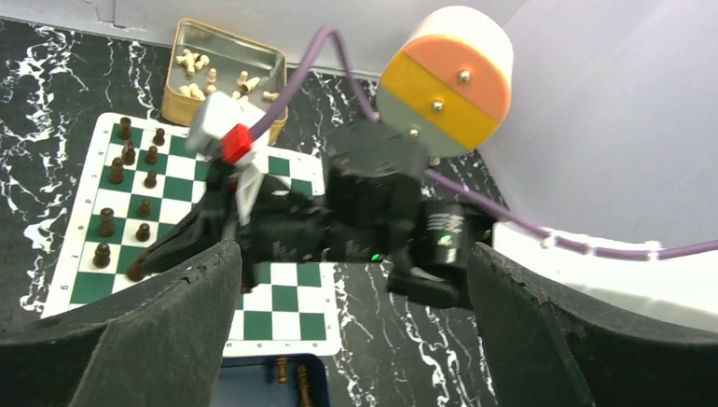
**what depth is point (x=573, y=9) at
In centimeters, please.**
81.2 centimeters

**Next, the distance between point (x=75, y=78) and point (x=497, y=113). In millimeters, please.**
664 millimeters

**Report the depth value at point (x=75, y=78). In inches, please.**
22.3 inches

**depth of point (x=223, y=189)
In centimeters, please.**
28.8 centimeters

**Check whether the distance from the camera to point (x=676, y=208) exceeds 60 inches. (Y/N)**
N

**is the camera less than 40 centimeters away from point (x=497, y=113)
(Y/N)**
N

